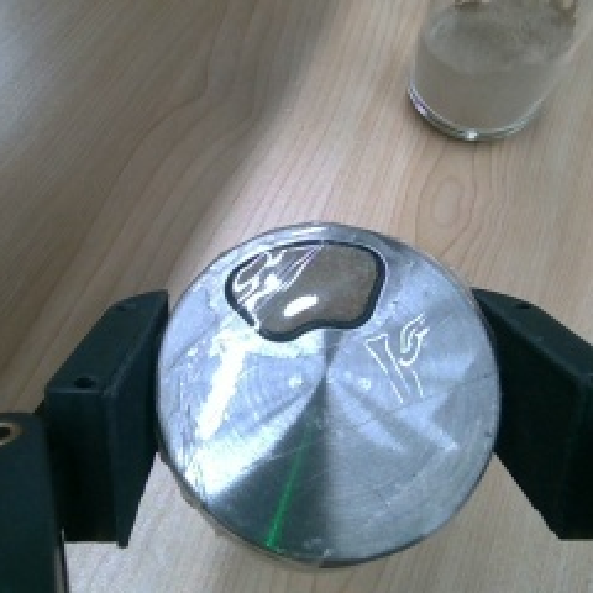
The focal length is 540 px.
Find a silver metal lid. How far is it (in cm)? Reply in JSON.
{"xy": [329, 399], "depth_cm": 8.1}
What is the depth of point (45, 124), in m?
0.33
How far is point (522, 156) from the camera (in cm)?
32.6
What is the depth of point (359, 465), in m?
0.08
